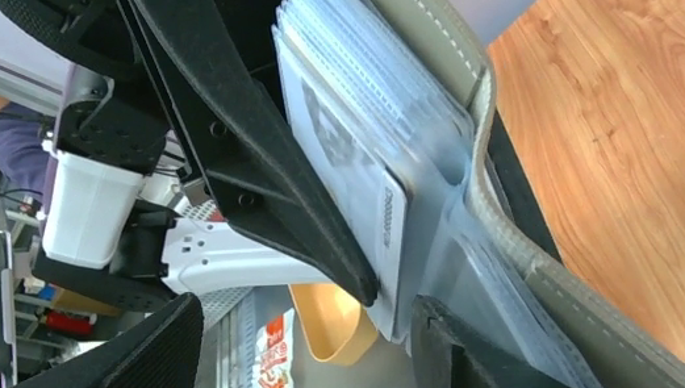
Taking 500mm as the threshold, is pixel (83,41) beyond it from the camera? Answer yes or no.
no

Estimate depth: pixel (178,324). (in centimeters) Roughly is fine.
It's roughly 12cm from the lens.

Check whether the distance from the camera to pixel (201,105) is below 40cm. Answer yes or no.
yes

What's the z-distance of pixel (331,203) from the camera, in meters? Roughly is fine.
0.16m, roughly.

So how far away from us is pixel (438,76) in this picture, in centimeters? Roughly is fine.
Its depth is about 13cm.

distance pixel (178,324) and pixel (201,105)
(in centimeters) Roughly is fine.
Around 9cm, point to point.

